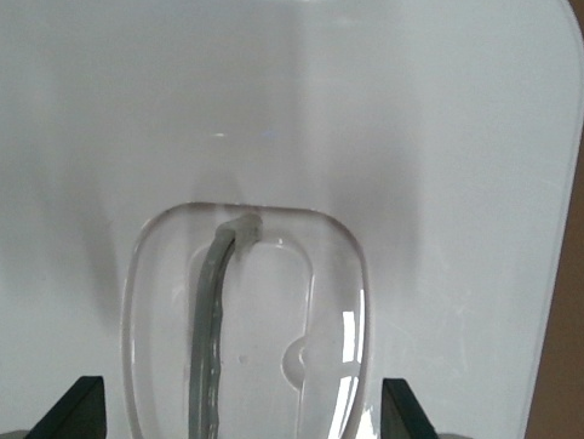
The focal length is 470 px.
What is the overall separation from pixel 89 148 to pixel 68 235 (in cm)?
3.5

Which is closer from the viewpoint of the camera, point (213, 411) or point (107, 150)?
point (107, 150)

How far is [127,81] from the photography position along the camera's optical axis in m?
0.16

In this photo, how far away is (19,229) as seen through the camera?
0.17 m

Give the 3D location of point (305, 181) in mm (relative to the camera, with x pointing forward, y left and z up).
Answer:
(170, -5, 14)

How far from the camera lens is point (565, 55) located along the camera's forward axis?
16.4 cm

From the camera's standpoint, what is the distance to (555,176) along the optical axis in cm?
17.2

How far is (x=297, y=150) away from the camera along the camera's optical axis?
6.61 inches

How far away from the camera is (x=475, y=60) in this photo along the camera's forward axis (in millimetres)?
163

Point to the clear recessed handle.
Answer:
(212,355)

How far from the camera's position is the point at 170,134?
6.55 inches

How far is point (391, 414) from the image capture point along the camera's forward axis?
13.7cm

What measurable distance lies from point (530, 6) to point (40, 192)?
184 millimetres

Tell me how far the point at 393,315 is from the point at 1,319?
15.5 cm

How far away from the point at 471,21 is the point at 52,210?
16.3 centimetres

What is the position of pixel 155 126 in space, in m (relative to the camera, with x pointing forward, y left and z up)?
(0.166, 0.049, 0.033)

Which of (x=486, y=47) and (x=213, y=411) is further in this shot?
(x=213, y=411)
